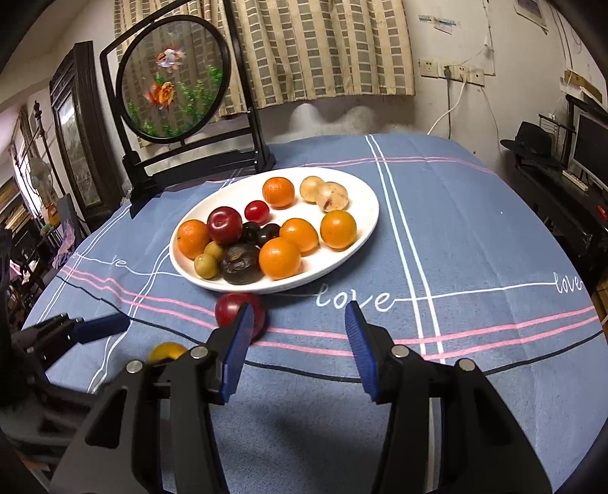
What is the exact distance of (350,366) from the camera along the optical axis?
0.483 ft

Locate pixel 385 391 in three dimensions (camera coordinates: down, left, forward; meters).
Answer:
(0.047, -0.028, 0.063)

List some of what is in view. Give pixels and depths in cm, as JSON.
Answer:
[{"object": "white plate", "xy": [365, 213], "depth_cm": 24.9}, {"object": "round goldfish screen", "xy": [173, 80], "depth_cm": 32.7}, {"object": "red plum", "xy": [225, 225], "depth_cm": 21.8}, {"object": "checked curtain", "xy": [323, 49], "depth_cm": 65.2}, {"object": "small red tomato", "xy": [257, 212], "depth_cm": 28.5}]

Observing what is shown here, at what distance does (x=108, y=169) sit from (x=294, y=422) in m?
1.712

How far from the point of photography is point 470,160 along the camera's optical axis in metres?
0.348

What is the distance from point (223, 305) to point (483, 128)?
1.248 metres

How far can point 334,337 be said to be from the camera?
6.58 inches

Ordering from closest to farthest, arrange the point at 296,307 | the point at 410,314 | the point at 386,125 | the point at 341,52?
the point at 410,314 < the point at 296,307 < the point at 341,52 < the point at 386,125

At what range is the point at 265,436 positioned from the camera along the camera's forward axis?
11.5 centimetres

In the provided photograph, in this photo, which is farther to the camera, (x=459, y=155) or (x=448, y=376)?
(x=459, y=155)

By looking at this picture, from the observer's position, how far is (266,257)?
0.198m

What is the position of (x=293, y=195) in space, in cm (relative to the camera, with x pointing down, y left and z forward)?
(-7.2, 1.0, 31.5)

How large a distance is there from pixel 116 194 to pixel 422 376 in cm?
174.8

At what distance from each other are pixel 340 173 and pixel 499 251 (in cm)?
23.4

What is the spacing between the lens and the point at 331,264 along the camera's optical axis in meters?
0.182

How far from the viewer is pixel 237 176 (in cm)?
48.0

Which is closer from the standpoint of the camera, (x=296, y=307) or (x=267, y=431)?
(x=267, y=431)

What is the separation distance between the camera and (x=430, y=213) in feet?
0.807
